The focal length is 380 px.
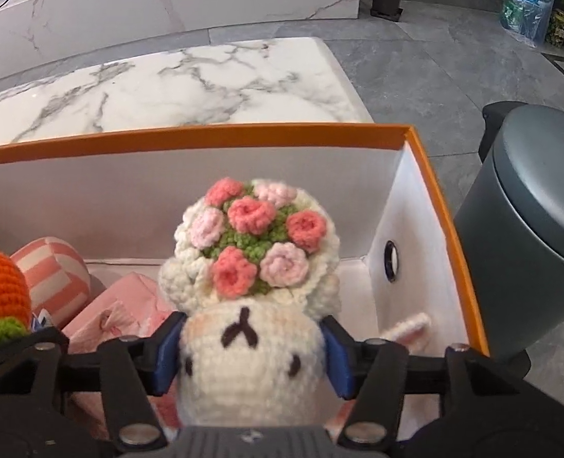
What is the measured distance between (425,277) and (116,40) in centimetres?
151.6

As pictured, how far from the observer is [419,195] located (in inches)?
6.59

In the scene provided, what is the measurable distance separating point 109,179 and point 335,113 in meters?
0.25

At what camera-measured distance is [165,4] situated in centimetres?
122.0

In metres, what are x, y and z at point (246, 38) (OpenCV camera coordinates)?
(-0.120, -0.700, 1.297)

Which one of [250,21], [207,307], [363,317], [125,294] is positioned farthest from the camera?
[250,21]

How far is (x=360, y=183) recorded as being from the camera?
0.658 feet

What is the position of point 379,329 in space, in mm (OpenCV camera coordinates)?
(61, 63, 232)

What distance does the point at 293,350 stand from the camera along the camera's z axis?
101mm

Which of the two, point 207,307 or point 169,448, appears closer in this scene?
point 169,448

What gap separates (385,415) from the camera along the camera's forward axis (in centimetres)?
6.4

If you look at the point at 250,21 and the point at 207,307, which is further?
the point at 250,21

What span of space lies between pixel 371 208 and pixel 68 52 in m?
1.52

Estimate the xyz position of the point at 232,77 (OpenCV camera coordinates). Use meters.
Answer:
(-0.053, -0.168, 0.402)

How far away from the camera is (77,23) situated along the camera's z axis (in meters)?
1.16

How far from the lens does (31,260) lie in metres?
0.18

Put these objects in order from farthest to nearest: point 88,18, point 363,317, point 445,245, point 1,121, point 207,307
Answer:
1. point 88,18
2. point 1,121
3. point 363,317
4. point 445,245
5. point 207,307

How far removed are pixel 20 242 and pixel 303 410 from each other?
0.23 metres

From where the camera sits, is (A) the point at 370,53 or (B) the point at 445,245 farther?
(A) the point at 370,53

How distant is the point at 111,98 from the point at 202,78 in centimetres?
10.5

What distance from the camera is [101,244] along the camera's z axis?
0.750 feet

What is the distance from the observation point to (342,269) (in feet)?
0.84

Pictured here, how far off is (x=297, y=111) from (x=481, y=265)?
0.30 metres
